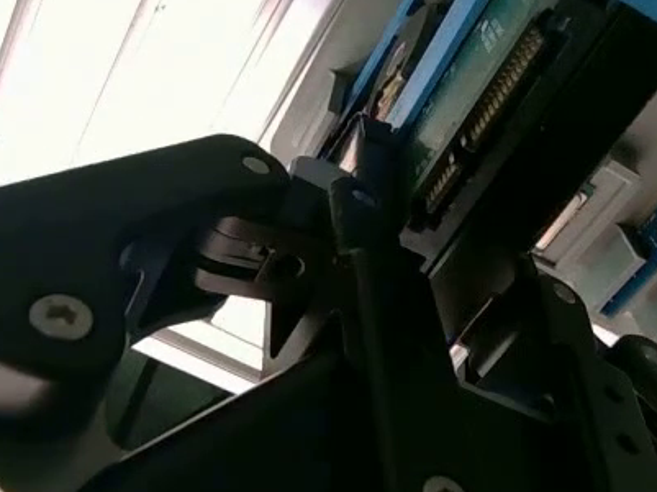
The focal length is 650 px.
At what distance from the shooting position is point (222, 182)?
0.102 metres

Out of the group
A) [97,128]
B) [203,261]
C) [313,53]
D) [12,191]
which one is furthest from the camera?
[97,128]

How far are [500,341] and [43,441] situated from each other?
7.9 cm

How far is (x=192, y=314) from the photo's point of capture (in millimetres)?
108

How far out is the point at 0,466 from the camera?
6.4 cm

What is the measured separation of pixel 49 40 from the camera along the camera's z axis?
0.260 m

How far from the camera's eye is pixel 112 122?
0.277 meters

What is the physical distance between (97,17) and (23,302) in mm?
214

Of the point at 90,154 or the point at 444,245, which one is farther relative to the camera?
the point at 90,154

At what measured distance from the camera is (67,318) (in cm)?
7.1

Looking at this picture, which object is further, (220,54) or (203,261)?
(220,54)

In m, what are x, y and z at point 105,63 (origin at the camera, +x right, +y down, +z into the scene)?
(-0.088, -0.073, 0.263)

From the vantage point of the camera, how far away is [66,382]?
6.6 cm

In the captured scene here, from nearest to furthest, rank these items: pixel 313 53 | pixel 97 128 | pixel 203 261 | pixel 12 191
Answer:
pixel 12 191, pixel 203 261, pixel 313 53, pixel 97 128

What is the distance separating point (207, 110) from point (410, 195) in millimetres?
171

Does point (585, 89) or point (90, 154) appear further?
point (90, 154)

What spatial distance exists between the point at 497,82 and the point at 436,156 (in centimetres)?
1.7

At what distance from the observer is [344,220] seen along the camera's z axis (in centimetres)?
10.6

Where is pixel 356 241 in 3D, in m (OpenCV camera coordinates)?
(0.004, -0.001, 0.101)

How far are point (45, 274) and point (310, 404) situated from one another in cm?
3.3

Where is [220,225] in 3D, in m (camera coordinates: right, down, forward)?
(-0.016, -0.003, 0.100)

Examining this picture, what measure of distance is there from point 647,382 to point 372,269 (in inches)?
2.16

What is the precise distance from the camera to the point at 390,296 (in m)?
0.091
